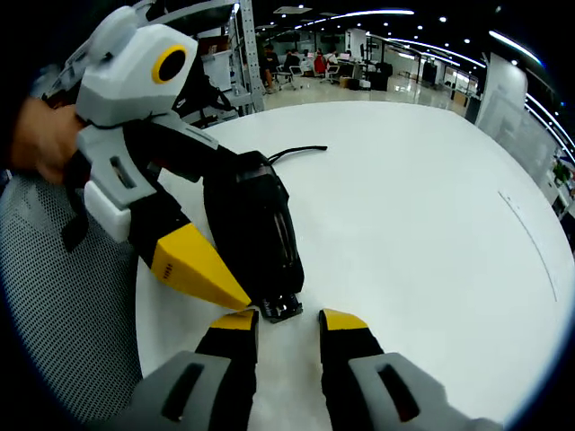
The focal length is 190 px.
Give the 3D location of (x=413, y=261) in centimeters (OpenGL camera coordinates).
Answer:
(11.1, -3.7, -14.3)

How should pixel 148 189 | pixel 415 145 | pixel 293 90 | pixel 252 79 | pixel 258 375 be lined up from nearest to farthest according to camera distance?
pixel 148 189 → pixel 258 375 → pixel 415 145 → pixel 252 79 → pixel 293 90

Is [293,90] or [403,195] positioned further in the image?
[293,90]

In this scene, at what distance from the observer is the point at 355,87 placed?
3447mm

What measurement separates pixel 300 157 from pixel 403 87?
5597 millimetres

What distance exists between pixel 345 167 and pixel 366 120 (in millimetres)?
204

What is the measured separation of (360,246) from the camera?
0.159m

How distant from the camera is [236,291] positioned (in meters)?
0.079

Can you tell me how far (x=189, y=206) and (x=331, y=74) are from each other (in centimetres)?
517.7

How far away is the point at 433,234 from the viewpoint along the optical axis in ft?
0.520

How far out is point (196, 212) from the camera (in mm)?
200

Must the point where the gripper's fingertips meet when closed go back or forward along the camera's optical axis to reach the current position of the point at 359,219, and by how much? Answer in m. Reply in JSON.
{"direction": "forward", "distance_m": 0.052}

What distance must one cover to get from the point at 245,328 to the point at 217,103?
3.047 ft

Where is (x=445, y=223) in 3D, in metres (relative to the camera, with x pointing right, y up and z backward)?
(0.178, -0.002, -0.166)

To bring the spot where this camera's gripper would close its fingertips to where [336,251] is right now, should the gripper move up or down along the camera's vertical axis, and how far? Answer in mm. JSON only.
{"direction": "up", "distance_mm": 35}

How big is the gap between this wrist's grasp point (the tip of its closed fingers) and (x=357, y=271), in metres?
0.057

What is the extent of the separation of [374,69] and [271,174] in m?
5.316

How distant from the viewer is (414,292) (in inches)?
4.95

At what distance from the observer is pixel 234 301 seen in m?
0.077

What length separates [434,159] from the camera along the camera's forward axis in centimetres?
25.0

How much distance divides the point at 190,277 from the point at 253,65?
2.978ft

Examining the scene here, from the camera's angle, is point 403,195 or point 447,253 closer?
point 447,253

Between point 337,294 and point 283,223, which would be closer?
point 283,223

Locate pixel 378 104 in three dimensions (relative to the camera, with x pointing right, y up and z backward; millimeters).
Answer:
(260, 345, -442)

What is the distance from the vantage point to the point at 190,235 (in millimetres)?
73

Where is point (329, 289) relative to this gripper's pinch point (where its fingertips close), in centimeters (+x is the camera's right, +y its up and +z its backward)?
(2.5, 0.9, -1.1)

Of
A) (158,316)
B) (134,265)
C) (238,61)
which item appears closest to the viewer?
(158,316)
